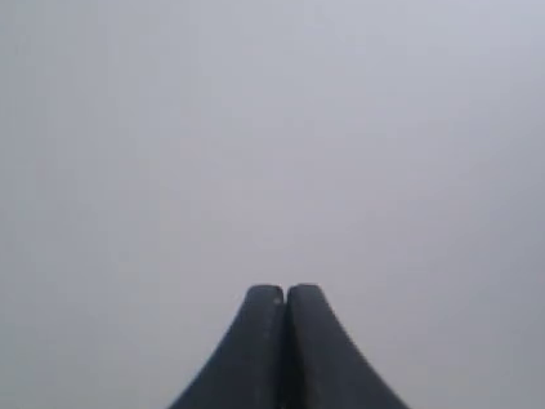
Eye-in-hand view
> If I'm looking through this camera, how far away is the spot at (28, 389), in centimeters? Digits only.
62.6
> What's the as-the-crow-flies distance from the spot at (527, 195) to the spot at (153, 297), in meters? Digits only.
0.367
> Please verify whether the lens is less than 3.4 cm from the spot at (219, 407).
No.
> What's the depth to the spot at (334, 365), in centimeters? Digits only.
8.9
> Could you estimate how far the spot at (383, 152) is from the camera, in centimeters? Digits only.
58.1
